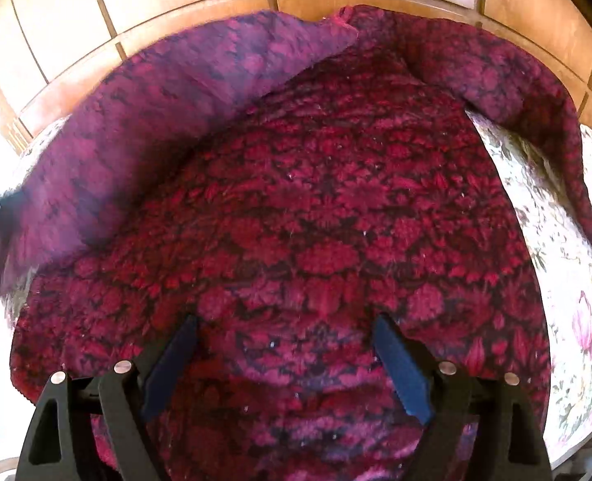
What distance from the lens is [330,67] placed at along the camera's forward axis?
23.2 centimetres

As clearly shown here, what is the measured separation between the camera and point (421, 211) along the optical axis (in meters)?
0.140

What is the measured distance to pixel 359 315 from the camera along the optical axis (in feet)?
0.373

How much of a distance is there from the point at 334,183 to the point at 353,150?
36 millimetres

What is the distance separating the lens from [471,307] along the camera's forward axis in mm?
108

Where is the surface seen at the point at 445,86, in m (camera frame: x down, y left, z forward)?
(-0.186, -0.183, 0.223)

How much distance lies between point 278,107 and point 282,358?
7.51 inches

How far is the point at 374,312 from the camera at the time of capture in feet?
0.374

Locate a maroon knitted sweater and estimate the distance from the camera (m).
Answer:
(304,229), 0.141 m

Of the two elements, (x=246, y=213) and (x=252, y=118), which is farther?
(x=252, y=118)

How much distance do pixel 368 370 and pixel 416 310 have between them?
1.50 inches

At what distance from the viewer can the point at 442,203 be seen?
142 mm

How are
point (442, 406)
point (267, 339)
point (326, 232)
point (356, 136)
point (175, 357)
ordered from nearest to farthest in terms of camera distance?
point (442, 406) < point (175, 357) < point (267, 339) < point (326, 232) < point (356, 136)

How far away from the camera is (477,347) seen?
95mm

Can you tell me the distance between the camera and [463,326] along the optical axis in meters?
0.103

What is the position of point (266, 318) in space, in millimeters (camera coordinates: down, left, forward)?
(37, 14, 116)

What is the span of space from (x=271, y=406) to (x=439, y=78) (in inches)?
13.87

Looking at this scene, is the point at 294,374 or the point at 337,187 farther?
the point at 337,187
